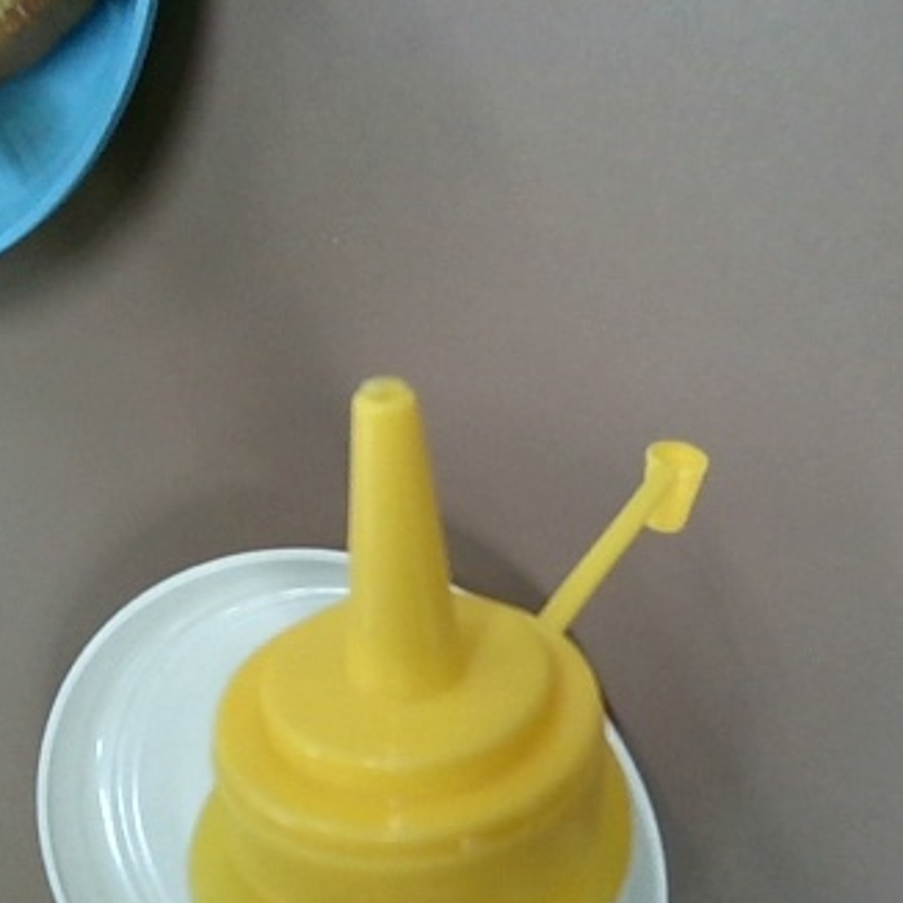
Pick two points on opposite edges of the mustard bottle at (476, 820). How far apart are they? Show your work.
Real size ≈ 4.0 cm
Edges: (217, 770), (627, 850)
Size in the image = √((627 - 217)² + (850 - 770)²) = 418 px
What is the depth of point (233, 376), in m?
0.312
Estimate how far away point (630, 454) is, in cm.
29.5
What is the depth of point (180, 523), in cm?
32.8
